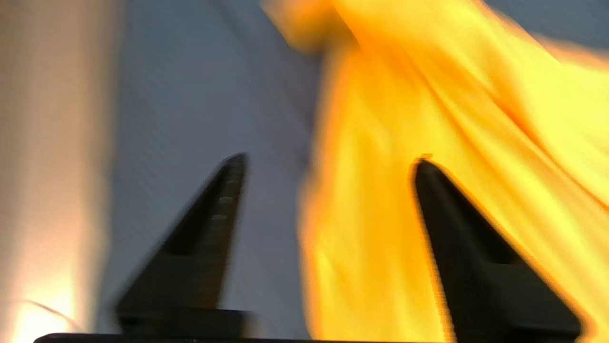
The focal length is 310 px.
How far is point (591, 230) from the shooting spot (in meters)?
0.200

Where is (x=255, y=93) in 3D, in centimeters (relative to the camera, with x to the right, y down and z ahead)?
(-3.4, -5.7, 20.9)

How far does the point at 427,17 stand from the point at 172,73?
0.566 ft

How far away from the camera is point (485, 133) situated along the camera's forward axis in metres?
0.206

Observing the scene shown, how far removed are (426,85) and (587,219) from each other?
135 mm

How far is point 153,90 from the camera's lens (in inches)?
8.30

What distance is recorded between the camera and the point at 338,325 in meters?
0.223

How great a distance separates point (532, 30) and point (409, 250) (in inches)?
6.81

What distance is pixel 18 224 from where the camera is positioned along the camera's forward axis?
229mm

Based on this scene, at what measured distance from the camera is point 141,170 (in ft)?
0.708

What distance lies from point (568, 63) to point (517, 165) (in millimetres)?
74

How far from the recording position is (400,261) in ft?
0.702

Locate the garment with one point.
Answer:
[428,95]

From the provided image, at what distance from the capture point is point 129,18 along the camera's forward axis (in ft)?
0.682

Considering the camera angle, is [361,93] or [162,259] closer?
[162,259]

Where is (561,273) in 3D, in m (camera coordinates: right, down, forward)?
(0.169, 0.063, 0.205)

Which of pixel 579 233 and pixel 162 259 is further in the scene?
pixel 579 233
